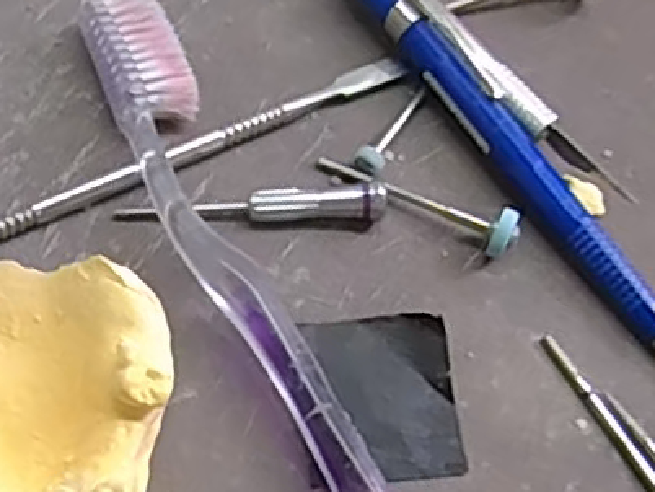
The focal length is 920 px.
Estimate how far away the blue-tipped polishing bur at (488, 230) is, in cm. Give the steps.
Edges: (321, 157), (505, 253)
Actual size across the view ≈ 4.6 cm
Size in pixels = √((505 - 321)² + (253 - 157)²) = 208 px
Distance = focal length × actual size / size in pixels = 920 × 4.6 / 208 = 20.3 cm
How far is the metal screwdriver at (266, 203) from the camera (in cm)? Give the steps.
Edges: (116, 210), (386, 205)
Actual size across the view ≈ 6.0 cm
Size in pixels = √((386 - 116)² + (210 - 205)²) = 270 px
Distance = focal length × actual size / size in pixels = 920 × 6.0 / 270 = 20.4 cm
